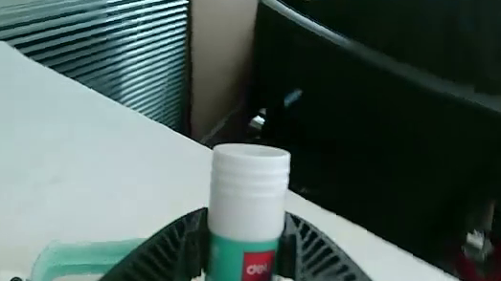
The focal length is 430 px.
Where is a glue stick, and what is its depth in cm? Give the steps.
Location: (246, 202)
Opposite edges: (208, 262), (273, 267)
Size in the image = √((273 - 208)² + (267 - 262)²) = 65 px
Real size ≈ 1.9 cm
Distance from the camera = focal length × real size / size in the image = 430 × 1.9 / 65 = 12.6 cm
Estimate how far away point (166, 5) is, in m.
1.227
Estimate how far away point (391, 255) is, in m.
0.556
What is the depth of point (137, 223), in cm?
49.2
